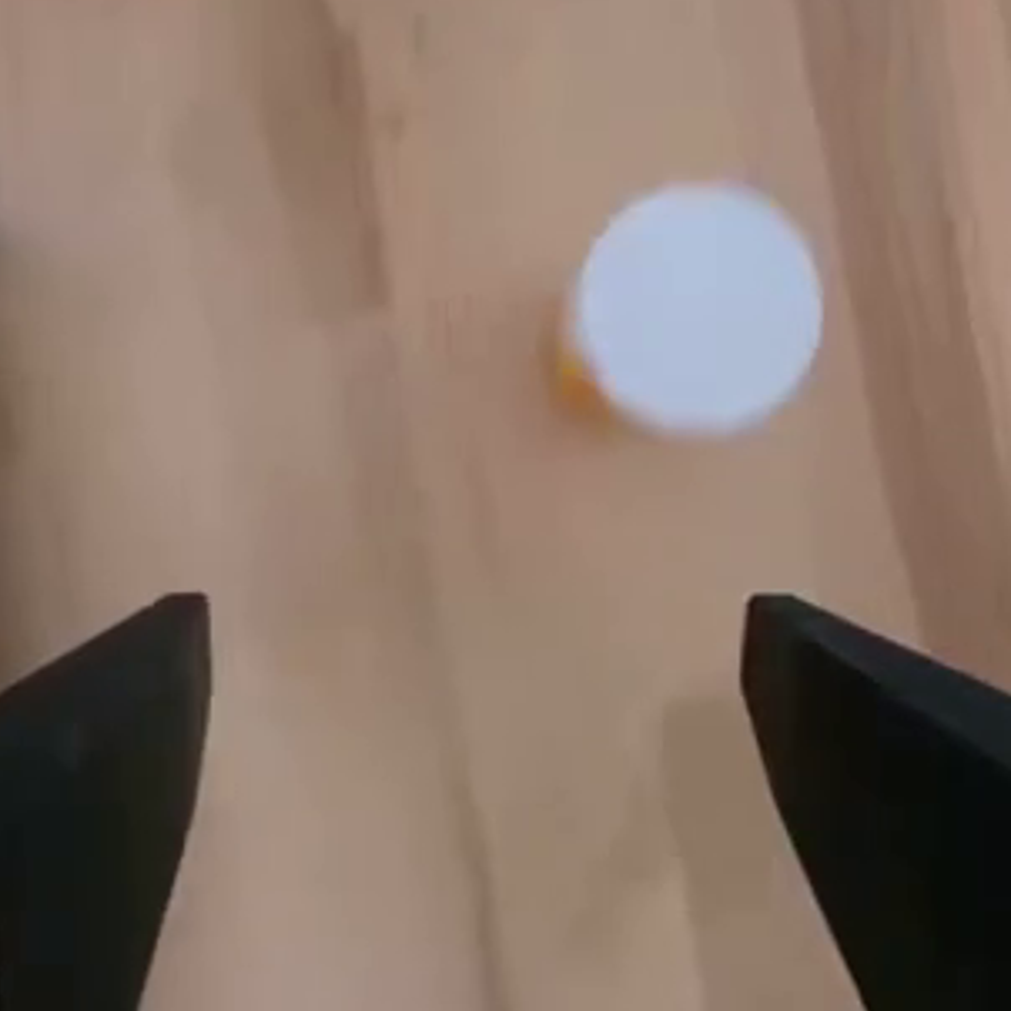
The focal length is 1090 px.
- I'm curious how wide the white-capped bottle is.
- 4.5 cm
- What depth does the camera see the white-capped bottle at?
- 19.3 cm
